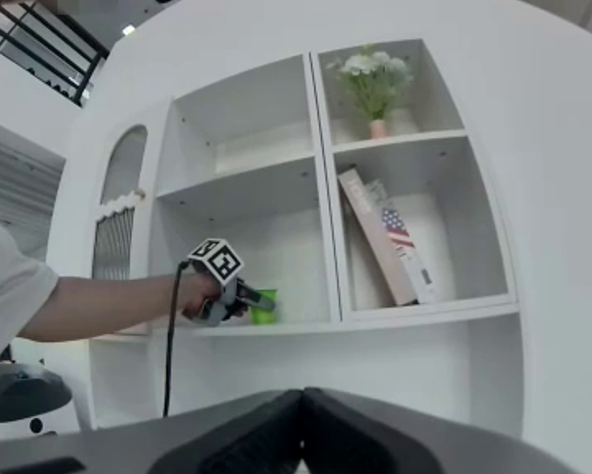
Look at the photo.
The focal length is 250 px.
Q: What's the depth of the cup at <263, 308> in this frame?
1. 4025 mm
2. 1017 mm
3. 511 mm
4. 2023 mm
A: 3
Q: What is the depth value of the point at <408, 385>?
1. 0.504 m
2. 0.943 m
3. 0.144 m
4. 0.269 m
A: 1
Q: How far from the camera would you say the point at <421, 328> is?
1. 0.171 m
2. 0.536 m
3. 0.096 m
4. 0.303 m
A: 2
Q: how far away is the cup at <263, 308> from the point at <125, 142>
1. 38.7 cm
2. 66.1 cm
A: 2
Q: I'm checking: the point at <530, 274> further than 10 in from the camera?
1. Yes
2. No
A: 1
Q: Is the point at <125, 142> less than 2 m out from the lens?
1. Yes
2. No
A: 1
